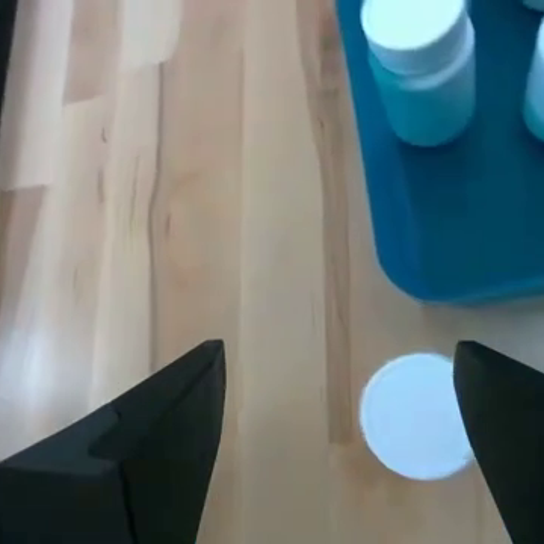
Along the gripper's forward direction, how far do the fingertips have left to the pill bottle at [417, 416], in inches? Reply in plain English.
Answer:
The forward offset of the pill bottle at [417, 416] from the gripper's fingertips along the gripper's pointing direction is 0.9 in.
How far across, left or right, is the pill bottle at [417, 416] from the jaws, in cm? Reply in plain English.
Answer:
Centering the tool tip on the pill bottle at [417, 416] calls for a sideways translation of 2.5 cm right.
